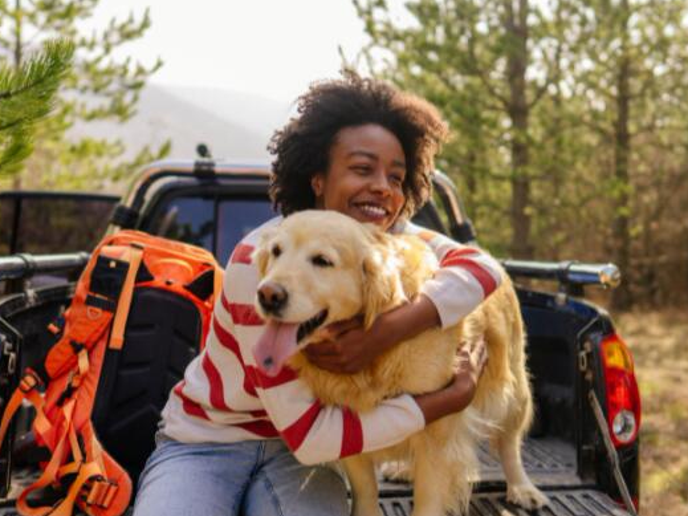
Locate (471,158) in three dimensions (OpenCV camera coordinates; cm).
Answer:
(194, -151, 1096)

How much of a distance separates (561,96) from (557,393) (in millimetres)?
9373

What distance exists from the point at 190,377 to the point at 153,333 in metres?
0.53

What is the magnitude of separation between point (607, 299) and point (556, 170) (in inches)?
253

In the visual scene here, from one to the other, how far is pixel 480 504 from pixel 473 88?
8.52 meters

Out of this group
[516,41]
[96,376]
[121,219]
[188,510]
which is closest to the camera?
[188,510]

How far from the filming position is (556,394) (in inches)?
130

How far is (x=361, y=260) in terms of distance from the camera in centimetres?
206

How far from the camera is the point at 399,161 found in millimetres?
2631

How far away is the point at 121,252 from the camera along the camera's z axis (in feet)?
8.75

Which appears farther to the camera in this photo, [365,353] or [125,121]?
[125,121]

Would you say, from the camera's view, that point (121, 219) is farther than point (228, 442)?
Yes

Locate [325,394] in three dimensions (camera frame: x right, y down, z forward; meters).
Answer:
(-0.06, 0.41, 2.17)

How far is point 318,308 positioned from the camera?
198 cm

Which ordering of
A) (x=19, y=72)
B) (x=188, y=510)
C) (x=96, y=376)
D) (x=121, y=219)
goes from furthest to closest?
(x=121, y=219) → (x=19, y=72) → (x=96, y=376) → (x=188, y=510)

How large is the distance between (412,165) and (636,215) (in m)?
13.8

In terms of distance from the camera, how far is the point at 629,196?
14075 millimetres

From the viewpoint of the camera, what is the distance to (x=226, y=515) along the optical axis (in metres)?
2.10

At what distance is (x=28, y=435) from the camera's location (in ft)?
8.94

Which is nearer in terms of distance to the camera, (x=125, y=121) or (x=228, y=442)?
(x=228, y=442)

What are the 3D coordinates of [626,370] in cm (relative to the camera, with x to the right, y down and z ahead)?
(104, 42, 267)

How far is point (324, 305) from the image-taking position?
2000 millimetres

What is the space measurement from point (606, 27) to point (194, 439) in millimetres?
10269
